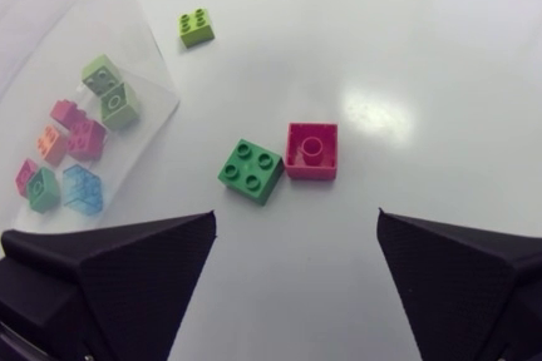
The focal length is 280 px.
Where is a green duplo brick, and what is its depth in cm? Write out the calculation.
Position in the image: (252, 168)
Edges: (240, 192), (264, 149)
Size in the image = sqrt((264 - 240)^2 + (192 - 149)^2) = 49 px
Physical size: about 3.1 cm
Depth = focal length * physical size / size in the image = 280 * 3.1 / 49 = 17.7 cm
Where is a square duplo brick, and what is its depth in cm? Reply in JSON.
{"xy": [79, 181], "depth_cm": 15.5}
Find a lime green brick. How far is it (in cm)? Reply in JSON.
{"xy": [119, 102], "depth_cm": 16.7}
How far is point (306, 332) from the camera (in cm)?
14.8
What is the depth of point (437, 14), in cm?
25.6
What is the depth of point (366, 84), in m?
0.222
